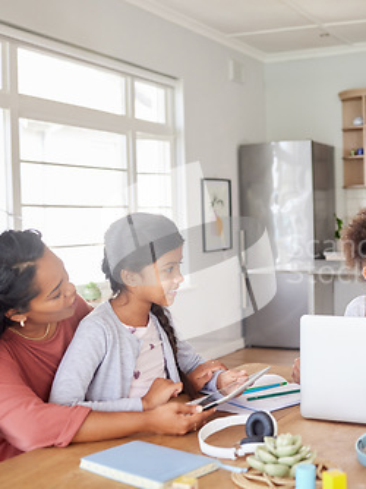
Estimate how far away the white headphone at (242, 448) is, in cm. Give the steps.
Opposite edges: (198, 443), (277, 429)
Actual size across the view ≈ 18.0 cm
Size in pixels = √((277 - 198)² + (443 - 429)²) = 80 px
Focal length ≈ 700 px
Depth = focal length × actual size / size in pixels = 700 × 18.0 / 80 = 157.5 cm
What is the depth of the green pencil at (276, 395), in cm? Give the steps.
Opposite edges: (246, 399), (300, 390)
Actual size across the view ≈ 15.8 cm
Size in pixels = √((300 - 246)² + (399 - 390)²) = 55 px
Depth = focal length × actual size / size in pixels = 700 × 15.8 / 55 = 201.1 cm
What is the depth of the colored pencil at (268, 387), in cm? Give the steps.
Opposite edges: (243, 392), (287, 382)
Actual size across the view ≈ 13.8 cm
Size in pixels = √((287 - 243)² + (392 - 382)²) = 45 px
Depth = focal length × actual size / size in pixels = 700 × 13.8 / 45 = 214.7 cm
